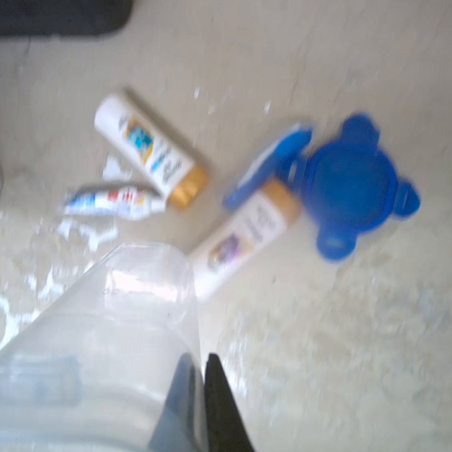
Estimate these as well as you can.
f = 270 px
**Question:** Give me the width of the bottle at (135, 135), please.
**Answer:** about 4 centimeters

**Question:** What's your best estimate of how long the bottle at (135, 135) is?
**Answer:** about 12 centimeters

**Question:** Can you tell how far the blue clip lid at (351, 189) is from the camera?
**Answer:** about 25 centimeters

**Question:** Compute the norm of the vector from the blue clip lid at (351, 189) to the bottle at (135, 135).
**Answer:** about 21 centimeters

